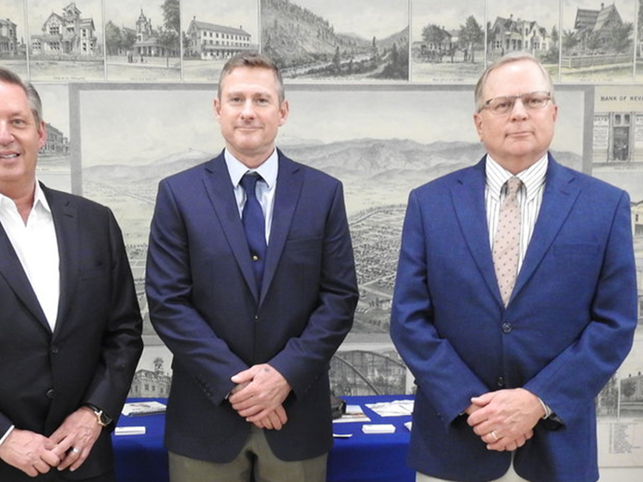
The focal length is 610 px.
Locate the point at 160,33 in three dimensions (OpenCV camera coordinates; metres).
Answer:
(-0.76, -0.98, 2.83)

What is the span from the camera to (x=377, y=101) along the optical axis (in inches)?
118

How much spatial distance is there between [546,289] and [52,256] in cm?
143

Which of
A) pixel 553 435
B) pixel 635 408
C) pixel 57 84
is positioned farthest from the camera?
pixel 635 408

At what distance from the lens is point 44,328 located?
171 cm

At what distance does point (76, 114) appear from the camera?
9.18 feet

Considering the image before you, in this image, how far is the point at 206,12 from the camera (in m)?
2.85

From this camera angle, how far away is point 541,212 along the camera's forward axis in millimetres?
1790

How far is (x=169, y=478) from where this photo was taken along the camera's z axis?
2232mm

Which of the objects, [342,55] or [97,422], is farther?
[342,55]

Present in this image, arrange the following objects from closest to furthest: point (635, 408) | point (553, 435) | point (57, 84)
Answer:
1. point (553, 435)
2. point (57, 84)
3. point (635, 408)

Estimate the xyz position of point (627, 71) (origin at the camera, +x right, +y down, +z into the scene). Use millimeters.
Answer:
(1478, -828, 3153)

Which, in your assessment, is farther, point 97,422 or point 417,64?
point 417,64

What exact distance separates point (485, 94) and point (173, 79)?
1593 mm

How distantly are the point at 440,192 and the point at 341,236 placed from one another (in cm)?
35

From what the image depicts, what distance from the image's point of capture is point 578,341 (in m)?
1.79

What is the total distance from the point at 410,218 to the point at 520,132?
0.39 meters

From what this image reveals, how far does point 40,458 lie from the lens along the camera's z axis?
1.66 m

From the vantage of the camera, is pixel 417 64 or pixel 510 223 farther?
pixel 417 64

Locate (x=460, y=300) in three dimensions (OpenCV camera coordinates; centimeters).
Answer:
(39, 17, 179)

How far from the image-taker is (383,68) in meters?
2.99

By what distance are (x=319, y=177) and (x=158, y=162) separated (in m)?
1.15

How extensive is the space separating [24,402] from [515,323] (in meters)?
1.43
